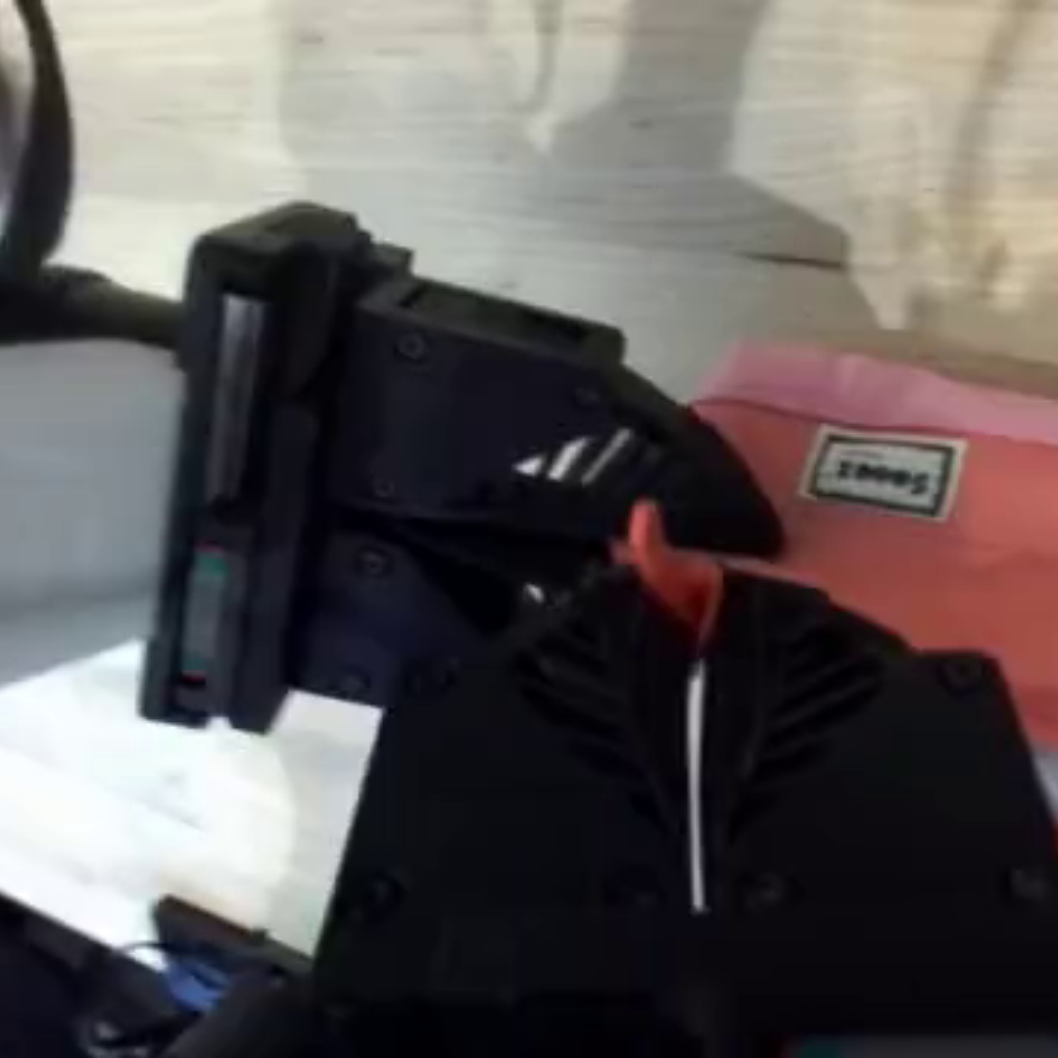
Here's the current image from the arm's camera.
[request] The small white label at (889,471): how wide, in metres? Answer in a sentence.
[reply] The width across the small white label at (889,471) works out to 0.018 m.
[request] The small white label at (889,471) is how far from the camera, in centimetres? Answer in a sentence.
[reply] Looking through the camera, the small white label at (889,471) is about 25.2 cm away.
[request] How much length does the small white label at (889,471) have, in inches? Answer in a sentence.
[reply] Taking its longest dimension, the small white label at (889,471) measures about 1.3 in.
